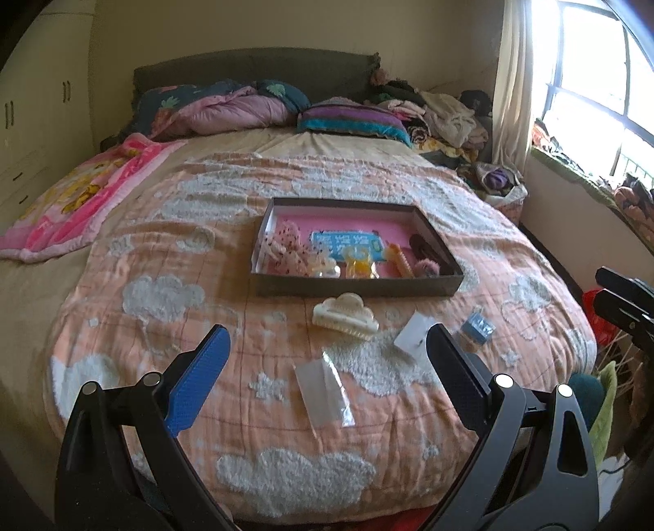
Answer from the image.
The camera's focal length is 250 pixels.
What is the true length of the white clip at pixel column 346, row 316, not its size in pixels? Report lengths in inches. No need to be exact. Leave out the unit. 3
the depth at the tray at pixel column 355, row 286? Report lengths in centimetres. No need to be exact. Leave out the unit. 32
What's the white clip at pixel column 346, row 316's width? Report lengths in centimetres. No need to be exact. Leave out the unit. 5
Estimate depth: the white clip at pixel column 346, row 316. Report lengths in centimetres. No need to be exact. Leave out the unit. 28
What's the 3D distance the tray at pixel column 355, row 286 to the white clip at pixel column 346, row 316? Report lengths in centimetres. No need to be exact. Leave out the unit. 5
